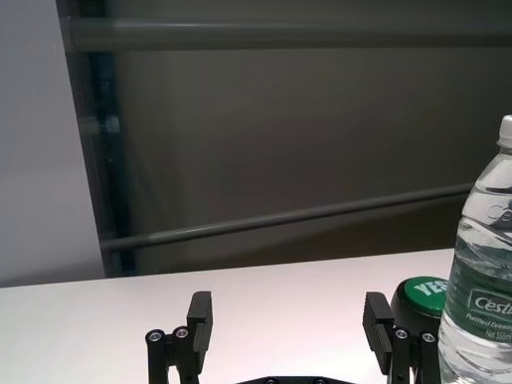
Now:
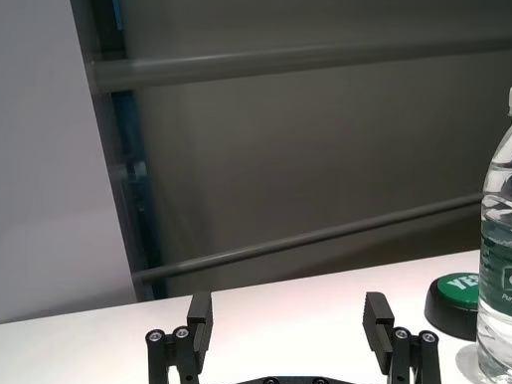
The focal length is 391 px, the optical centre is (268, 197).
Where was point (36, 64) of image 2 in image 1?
out of view
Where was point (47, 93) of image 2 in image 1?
out of view
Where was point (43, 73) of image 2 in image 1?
out of view
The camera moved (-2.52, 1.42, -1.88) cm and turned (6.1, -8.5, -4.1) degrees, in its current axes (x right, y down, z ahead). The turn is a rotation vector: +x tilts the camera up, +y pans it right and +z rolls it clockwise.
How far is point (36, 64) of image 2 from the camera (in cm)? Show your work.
In image 1: out of view, so can't triangulate
Estimated depth ≈ 43.5 cm
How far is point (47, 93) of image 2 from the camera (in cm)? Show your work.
In image 1: out of view, so can't triangulate
Estimated depth ≈ 44.6 cm
